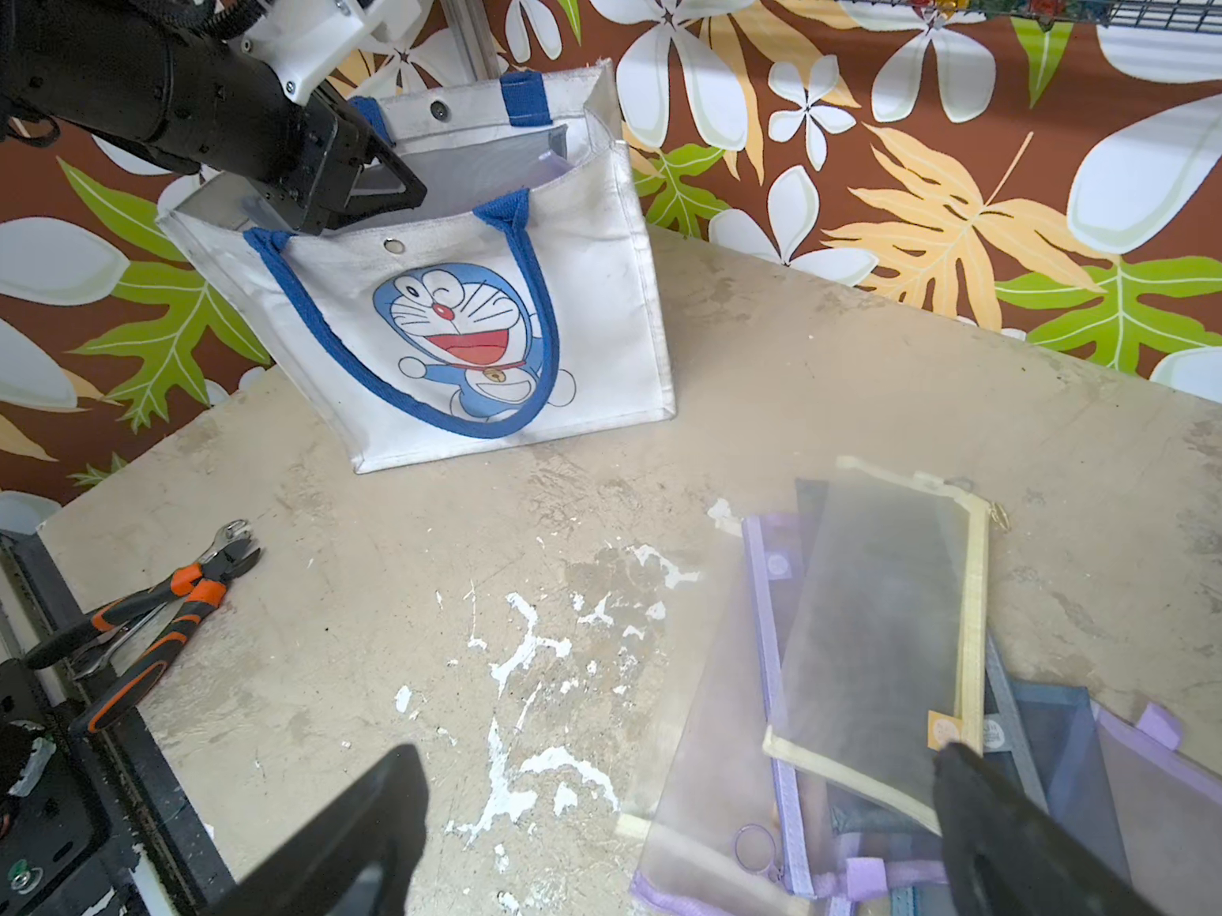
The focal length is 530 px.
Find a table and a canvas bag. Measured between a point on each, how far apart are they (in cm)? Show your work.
Table: pixel (824, 369), depth ≈ 53.7 cm
Canvas bag: pixel (603, 328), depth ≈ 44.3 cm
Gap in the image plane ≈ 21.1 cm
Depth gap = 53.7 − 44.3 = 9.4 cm
Total distance = √(gap in the image plane² + depth gap²) = √(21.1² + 9.4²) = 23.1 cm
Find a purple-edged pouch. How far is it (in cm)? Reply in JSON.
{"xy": [709, 739], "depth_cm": 34.4}
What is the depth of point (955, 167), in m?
0.493
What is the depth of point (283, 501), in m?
0.509
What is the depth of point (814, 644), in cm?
33.5
